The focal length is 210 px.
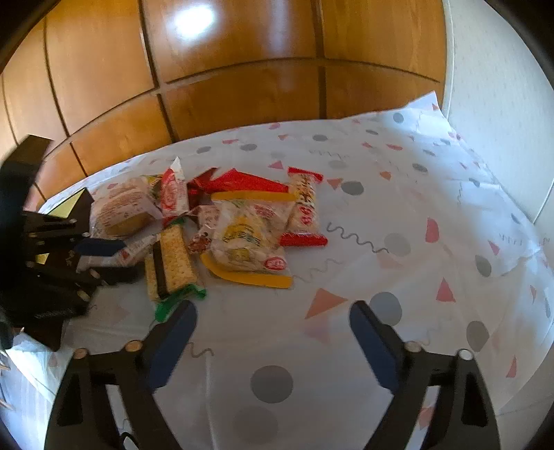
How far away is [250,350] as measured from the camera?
13.7 centimetres

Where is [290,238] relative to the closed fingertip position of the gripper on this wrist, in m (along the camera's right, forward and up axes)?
(0.015, 0.061, 0.039)

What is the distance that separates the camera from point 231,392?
116 mm

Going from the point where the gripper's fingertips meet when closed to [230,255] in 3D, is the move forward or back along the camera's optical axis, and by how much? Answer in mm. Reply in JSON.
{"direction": "forward", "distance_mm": 41}

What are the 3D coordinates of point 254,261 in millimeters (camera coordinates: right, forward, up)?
(-15, 172, -16)

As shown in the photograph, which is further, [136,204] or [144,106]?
[144,106]

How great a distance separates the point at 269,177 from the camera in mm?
291

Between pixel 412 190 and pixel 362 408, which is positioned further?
pixel 412 190

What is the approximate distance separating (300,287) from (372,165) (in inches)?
9.42

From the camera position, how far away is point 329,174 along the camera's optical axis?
0.28m

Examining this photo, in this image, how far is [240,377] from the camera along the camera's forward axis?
123 mm

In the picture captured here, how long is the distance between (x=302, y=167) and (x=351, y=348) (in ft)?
0.84

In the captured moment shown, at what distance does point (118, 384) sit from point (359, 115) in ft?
1.99

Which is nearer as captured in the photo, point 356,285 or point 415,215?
point 356,285

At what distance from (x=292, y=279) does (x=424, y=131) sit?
21.68 inches

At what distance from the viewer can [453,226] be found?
194 millimetres

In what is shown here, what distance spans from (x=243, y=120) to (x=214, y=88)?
0.11 m

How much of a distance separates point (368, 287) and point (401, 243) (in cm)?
6.8

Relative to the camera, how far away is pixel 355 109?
17.15 inches

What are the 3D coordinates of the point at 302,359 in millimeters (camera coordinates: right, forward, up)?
(20, 129, -81)

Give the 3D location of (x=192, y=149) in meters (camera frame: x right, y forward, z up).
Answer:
(-0.171, 0.400, 0.196)

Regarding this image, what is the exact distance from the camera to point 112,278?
0.476 ft

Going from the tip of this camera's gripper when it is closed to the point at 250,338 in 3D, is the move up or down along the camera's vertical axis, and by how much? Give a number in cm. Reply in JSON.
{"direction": "down", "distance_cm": 3.4}

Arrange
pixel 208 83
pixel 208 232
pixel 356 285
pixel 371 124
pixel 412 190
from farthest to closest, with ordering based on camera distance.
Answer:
1. pixel 371 124
2. pixel 208 83
3. pixel 412 190
4. pixel 208 232
5. pixel 356 285

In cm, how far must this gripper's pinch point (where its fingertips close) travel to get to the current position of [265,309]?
3.4

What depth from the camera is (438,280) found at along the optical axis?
15.2 centimetres

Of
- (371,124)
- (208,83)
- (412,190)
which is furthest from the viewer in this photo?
(371,124)
